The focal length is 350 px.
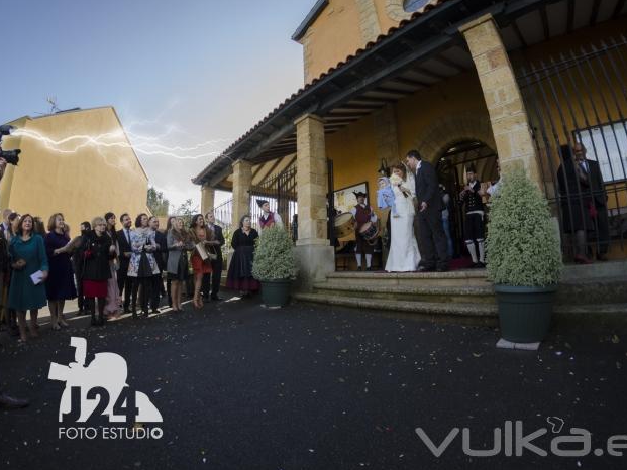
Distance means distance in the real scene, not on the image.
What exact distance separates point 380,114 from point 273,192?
142 inches

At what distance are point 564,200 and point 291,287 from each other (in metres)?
4.66

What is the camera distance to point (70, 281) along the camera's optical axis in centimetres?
555

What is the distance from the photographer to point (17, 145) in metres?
13.3

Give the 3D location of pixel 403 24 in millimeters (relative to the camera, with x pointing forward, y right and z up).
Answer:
(5563, 1402, 3303)

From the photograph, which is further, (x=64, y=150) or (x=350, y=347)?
(x=64, y=150)

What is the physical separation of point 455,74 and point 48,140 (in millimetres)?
15736

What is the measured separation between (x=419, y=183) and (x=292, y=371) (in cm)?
361

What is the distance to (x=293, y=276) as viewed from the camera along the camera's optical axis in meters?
6.49

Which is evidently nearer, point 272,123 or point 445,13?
point 445,13

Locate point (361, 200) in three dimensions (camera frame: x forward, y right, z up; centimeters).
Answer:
(804, 109, 79)

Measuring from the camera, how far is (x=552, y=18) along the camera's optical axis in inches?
245

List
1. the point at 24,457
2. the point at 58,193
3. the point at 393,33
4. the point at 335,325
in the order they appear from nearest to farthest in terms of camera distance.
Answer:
the point at 24,457 < the point at 335,325 < the point at 393,33 < the point at 58,193

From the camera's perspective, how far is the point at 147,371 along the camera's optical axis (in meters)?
3.27

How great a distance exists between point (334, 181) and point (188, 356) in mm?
7609

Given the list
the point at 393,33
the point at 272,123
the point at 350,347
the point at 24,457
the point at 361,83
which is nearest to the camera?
the point at 24,457

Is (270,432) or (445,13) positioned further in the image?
(445,13)

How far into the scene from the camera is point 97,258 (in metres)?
5.68

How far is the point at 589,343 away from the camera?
10.7 feet

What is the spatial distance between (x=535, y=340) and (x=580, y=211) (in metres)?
2.60

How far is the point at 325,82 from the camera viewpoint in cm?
685

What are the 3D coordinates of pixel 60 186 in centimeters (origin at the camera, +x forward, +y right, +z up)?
(1490, -1098, 213)

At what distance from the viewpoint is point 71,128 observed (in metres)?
15.6
